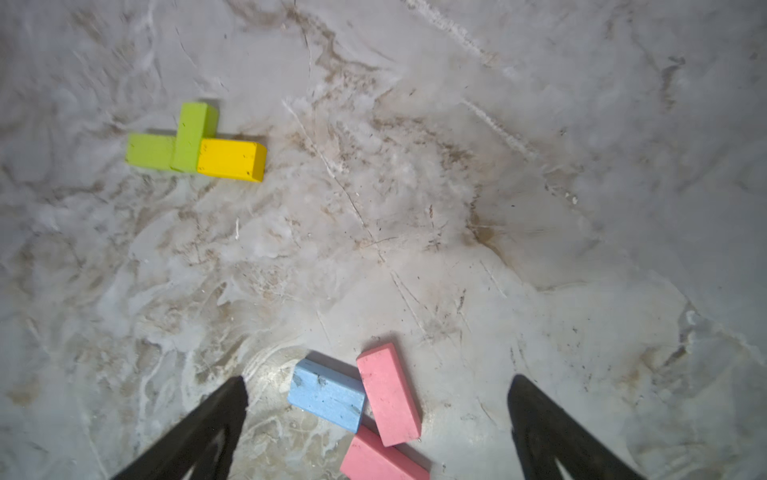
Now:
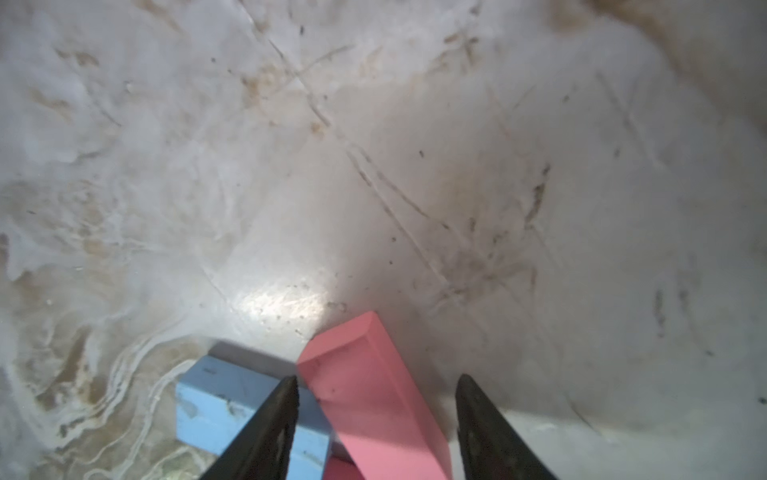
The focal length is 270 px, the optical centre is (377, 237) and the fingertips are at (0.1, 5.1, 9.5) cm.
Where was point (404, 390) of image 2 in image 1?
[403, 383]
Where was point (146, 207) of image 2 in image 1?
[299, 280]
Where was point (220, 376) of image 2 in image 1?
[314, 367]
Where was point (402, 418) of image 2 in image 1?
[400, 393]
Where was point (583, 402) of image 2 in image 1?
[486, 403]
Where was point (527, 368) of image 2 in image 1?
[459, 381]
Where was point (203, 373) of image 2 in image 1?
[305, 364]
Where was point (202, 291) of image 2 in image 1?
[313, 323]
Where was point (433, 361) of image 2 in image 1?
[416, 372]
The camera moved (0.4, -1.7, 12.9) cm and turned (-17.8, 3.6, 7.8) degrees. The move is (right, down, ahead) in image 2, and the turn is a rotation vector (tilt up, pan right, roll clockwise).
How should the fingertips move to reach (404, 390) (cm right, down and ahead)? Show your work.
In image 1: (403, 383)
Lens distortion: small, but non-square pixels can throw off triangulation
Estimated depth ≈ 8.8 cm
Right of the camera ≈ 0.9 cm
Down from the camera ≈ 4.7 cm
Offset = (right, down, depth) − fingertips = (0.9, 4.7, 8.8) − (0.1, 5.1, 9.5) = (0.8, -0.4, -0.7) cm
If I closed now, would that point be between the fingertips? yes
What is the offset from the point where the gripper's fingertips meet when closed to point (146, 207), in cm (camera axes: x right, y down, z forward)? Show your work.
In image 1: (299, 280)
Lens distortion: small
Without the rotation = (299, 280) rotated by (17.8, -3.6, -7.8) degrees = (282, 207)
Parallax in x = 282 − 146 = 136 px
Pixels from centre = 282 − 377 = -95 px
Depth = (focal length × move right − pixels from centre × move ahead) ÷ parallax = (270 × 0.4 − (-95) × 12.9) ÷ 136 = (108 − (-1225.5)) ÷ 136 = 1333.5 ÷ 136 = 9.8 cm
Right of the camera = (x − centre x) × depth ÷ focal length = (146 − 377) × 9.8 ÷ 270 = -8.4 cm
Down from the camera = (y − centre y) × depth ÷ focal length = (207 − 237) × 9.8 ÷ 270 = -1.1 cm
Offset = (right, down, depth) − fingertips = (-8.4, -1.1, 9.8) − (0.1, 5.1, 9.5) = (-8.5, -6.2, 0.3) cm
If I closed now, would that point be between the fingertips? no
